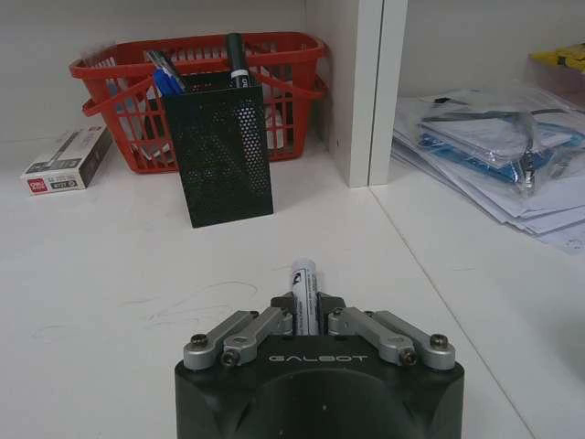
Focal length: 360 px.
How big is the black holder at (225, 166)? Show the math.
Actual size: about 12.9 cm
Edges: (208, 74), (235, 220)
Apparent size = sqrt((235 - 208)^2 + (220 - 74)^2) = 148 px
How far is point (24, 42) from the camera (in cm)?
44.1
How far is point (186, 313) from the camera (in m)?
0.225
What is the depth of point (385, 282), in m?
0.240
